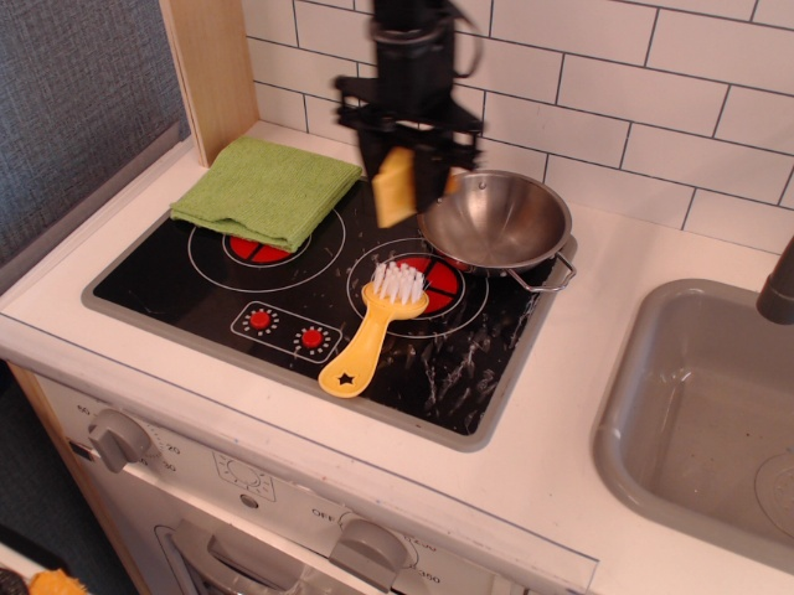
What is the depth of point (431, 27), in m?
0.404
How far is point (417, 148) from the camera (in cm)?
43.5
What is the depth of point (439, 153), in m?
0.435
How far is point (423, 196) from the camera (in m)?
0.457
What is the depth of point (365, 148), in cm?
46.0
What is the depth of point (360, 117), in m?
0.455
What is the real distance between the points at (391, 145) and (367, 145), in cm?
2.2
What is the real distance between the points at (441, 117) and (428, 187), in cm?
4.4
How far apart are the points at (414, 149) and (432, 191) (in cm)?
2.9
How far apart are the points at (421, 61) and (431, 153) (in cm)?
5.1
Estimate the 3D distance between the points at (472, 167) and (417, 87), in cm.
5.5
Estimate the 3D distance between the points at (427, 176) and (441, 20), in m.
0.087
